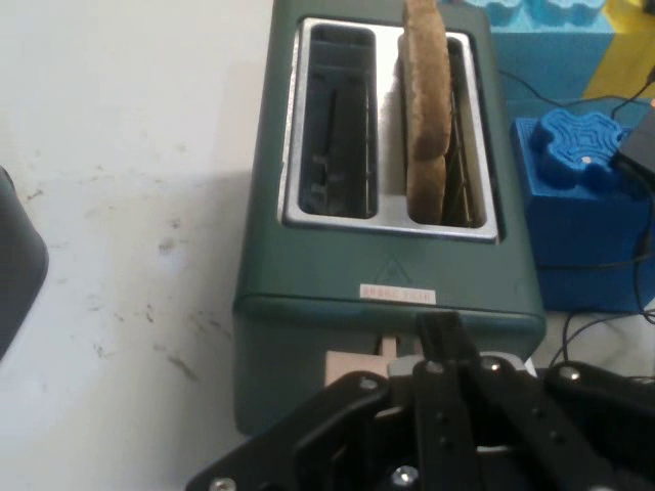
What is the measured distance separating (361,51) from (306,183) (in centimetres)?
10.8

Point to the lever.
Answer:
[353,365]

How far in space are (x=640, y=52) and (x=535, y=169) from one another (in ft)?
1.412

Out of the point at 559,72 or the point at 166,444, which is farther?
the point at 559,72

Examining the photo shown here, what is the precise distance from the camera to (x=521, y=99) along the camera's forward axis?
3.798 feet

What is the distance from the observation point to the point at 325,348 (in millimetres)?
256

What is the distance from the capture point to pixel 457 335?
6.42 inches

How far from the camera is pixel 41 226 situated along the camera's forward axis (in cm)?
43.0

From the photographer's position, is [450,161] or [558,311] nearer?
[450,161]

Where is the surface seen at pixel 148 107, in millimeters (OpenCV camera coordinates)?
(-147, -112, 508)

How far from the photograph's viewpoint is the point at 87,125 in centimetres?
49.0

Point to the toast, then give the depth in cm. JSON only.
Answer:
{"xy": [425, 112], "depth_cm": 24.6}

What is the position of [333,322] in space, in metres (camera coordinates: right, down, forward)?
(0.002, 0.030, 0.240)

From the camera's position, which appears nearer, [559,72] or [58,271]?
[58,271]

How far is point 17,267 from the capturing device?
1.218ft

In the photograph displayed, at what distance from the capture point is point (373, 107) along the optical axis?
0.312 meters

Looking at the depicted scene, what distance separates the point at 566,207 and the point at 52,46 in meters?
0.658

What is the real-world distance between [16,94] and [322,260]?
375 millimetres

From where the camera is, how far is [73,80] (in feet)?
1.699
